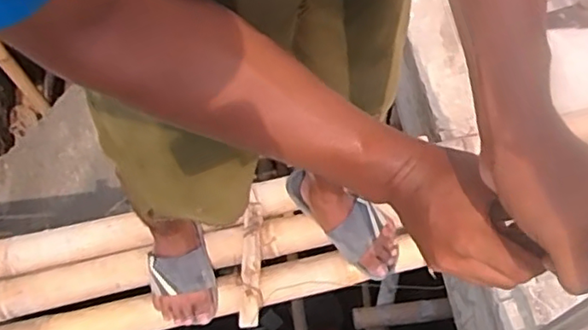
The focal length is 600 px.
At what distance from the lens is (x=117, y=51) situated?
14.73 inches

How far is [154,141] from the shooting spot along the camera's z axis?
696 mm

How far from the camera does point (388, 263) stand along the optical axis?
4.043 feet

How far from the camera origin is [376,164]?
0.458 metres

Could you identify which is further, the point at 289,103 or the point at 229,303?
the point at 229,303

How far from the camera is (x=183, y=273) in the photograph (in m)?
1.236

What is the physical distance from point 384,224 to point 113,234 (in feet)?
1.887

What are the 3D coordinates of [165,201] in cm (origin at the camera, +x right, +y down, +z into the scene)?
(-17.0, 4.8, 83.0)

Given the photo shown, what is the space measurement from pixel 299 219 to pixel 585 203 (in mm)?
1003

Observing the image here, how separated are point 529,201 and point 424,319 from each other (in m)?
2.214

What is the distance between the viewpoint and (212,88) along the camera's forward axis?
0.406 metres

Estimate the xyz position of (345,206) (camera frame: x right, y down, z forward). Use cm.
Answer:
(10.6, 8.4, 121.1)

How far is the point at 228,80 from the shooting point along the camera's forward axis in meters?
0.411

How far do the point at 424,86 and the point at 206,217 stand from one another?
0.858 m

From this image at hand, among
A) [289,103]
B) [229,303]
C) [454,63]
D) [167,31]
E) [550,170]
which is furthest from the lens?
[454,63]

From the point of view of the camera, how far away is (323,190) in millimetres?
1180

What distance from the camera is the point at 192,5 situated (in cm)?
40.6

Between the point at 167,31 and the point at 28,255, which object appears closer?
the point at 167,31

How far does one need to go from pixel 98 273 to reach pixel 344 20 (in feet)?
2.793

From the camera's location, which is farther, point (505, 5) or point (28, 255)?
point (28, 255)

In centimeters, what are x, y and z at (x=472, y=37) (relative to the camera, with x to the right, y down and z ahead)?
(11.3, -8.1, 36.6)

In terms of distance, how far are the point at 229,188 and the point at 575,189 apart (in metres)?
0.524

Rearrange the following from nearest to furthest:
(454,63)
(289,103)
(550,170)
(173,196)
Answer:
(550,170), (289,103), (173,196), (454,63)
